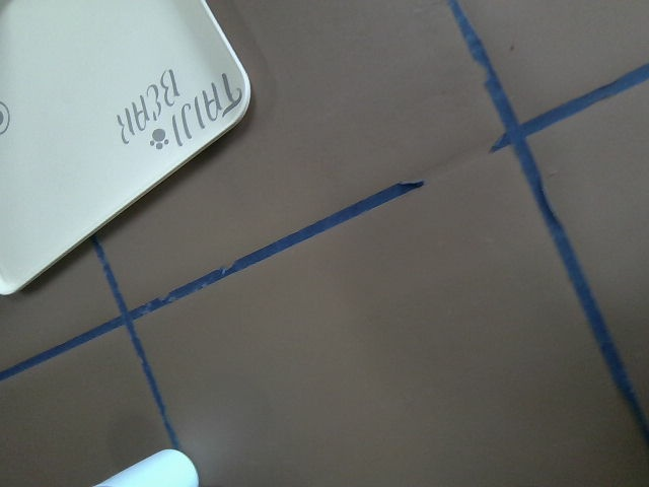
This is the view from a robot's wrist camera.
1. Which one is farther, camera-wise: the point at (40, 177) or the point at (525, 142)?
The point at (40, 177).
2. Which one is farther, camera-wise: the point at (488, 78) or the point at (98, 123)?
The point at (98, 123).
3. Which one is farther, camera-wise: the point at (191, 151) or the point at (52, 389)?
The point at (52, 389).
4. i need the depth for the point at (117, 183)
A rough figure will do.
463 mm.
